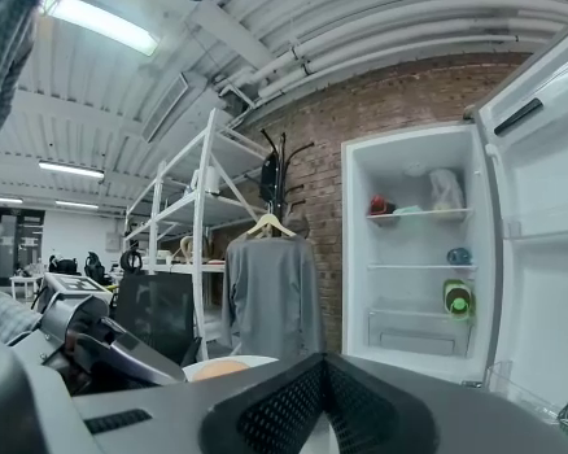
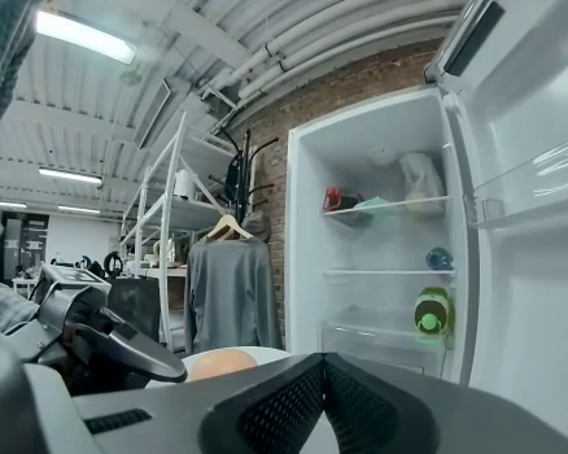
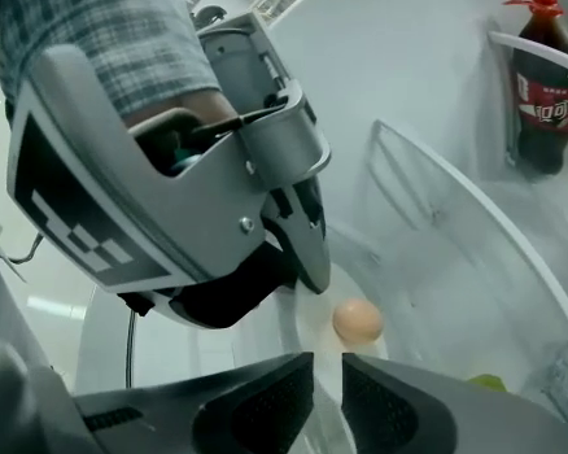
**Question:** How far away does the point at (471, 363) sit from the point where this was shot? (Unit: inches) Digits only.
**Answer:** 7.2

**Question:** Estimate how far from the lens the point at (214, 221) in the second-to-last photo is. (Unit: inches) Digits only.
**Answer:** 67.6

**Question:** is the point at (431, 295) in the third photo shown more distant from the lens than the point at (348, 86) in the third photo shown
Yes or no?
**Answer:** Yes.

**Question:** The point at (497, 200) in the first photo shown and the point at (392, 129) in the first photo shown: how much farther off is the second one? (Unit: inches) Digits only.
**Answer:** 31.3

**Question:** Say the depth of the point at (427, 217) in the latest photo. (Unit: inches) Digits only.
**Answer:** 13.0

